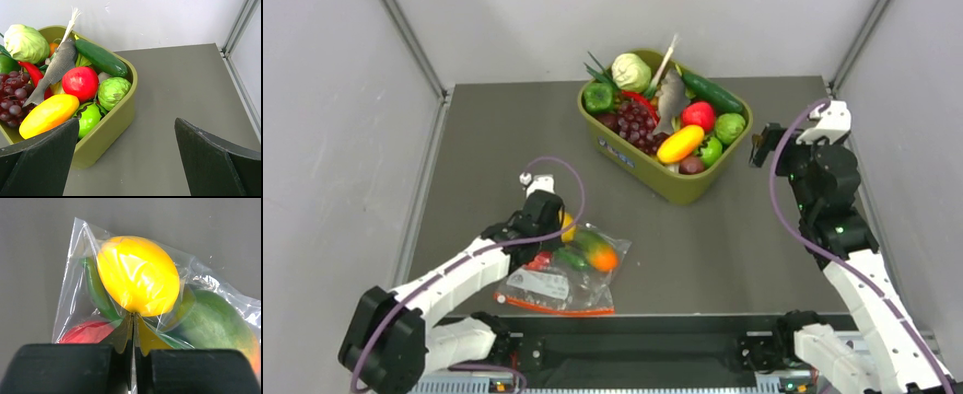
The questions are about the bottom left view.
Can you estimate how wide the yellow lemon located at 138,275 actually is? Measure in centimeters. No need to be exact. Say it as you would aloud.
Answer:
eight centimetres
From this vantage point, how far off is the yellow lemon located at 138,275? Measure in centimeters. No need to be exact. Say it as you would aloud.
Answer:
thirteen centimetres
